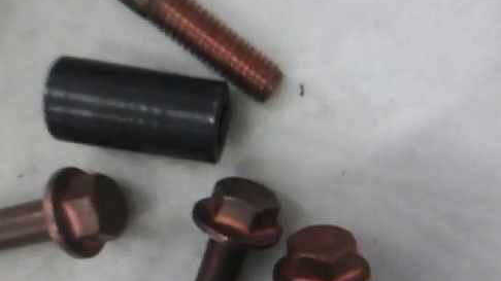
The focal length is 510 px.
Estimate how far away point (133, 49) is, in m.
0.107
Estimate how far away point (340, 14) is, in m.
0.105
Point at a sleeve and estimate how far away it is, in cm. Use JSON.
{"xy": [136, 109], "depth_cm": 9.8}
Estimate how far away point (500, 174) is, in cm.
11.8
